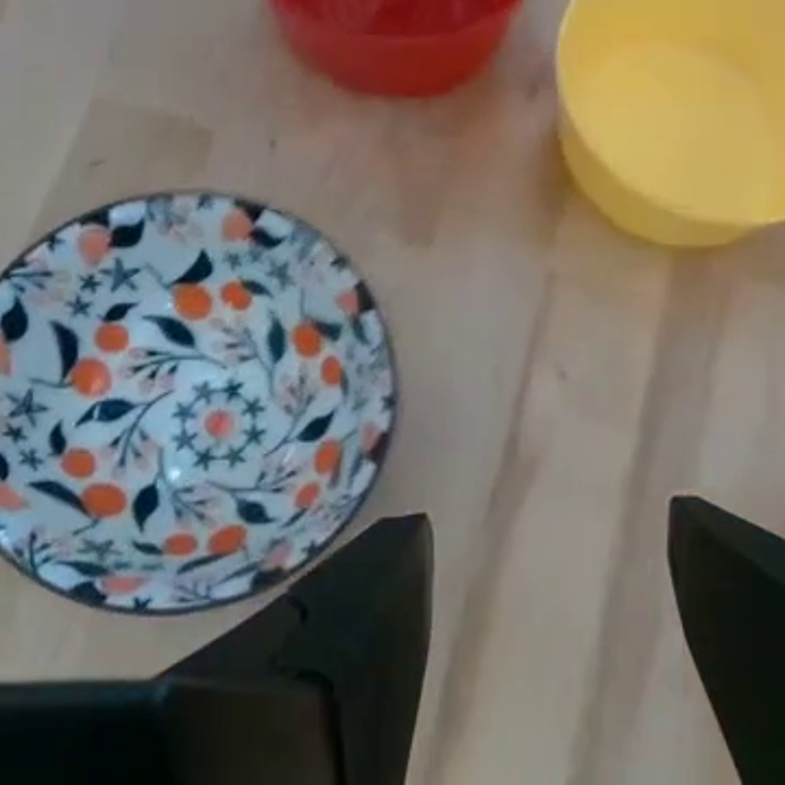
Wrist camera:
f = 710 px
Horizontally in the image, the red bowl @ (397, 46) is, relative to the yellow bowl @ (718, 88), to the left.
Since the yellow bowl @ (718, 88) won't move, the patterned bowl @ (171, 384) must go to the right in the image to meet it.
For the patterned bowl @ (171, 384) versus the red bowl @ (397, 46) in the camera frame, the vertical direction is down.
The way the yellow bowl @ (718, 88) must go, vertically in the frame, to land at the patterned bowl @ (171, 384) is down.
